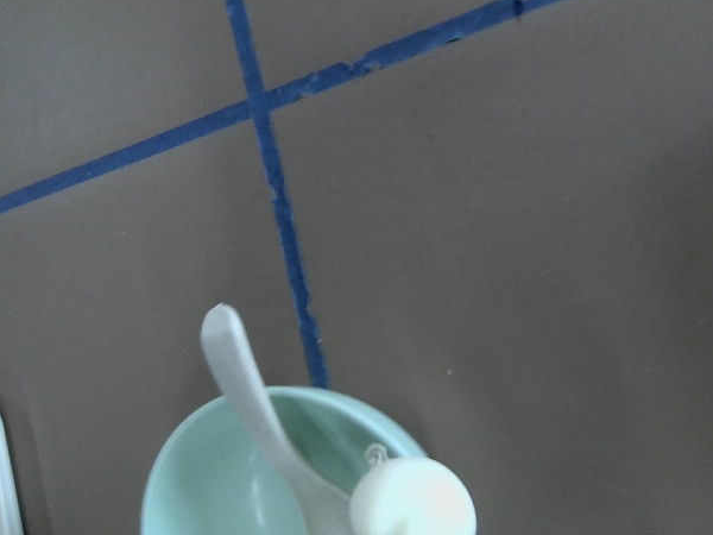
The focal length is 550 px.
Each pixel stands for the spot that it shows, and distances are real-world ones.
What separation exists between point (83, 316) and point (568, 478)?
267 mm

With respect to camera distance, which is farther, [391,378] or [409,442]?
[391,378]

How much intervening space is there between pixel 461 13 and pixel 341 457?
196mm

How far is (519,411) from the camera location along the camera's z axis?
23.0 cm

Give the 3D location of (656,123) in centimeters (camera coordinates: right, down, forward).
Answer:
(11.5, -5.5, 20.9)

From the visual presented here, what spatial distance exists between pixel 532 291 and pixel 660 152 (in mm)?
71

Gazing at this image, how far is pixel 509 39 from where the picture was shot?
0.227 m

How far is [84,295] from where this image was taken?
1.036 ft

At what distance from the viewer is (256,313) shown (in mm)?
275

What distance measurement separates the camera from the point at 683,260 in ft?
0.678

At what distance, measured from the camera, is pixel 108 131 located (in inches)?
12.07

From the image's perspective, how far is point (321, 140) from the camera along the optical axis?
0.260 meters

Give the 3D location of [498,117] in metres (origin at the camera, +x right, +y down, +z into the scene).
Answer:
(0.059, -0.063, 0.230)

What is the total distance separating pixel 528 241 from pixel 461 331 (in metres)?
0.047

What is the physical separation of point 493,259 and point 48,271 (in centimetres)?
25.8

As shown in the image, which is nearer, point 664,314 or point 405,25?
point 664,314

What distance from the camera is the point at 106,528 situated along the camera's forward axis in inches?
12.38

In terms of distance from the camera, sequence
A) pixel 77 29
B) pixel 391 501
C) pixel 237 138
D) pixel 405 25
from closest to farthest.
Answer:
pixel 391 501
pixel 405 25
pixel 237 138
pixel 77 29

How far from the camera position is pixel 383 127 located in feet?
0.815

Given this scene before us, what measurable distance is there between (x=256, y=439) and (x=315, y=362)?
0.058 meters

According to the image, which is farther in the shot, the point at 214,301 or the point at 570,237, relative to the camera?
the point at 214,301

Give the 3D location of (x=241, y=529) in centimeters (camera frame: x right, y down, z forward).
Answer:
(-5.3, 12.0, 25.2)

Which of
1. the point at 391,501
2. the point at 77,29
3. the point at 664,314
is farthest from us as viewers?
the point at 77,29
